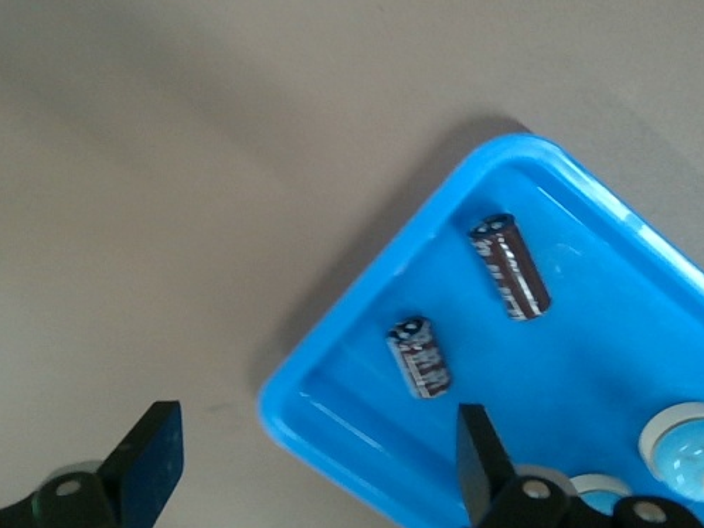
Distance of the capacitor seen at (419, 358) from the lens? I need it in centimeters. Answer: Approximately 34.2 centimeters
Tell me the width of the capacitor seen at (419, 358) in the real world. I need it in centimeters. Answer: Approximately 2.7 centimeters
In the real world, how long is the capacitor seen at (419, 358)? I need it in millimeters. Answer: Approximately 52 millimeters
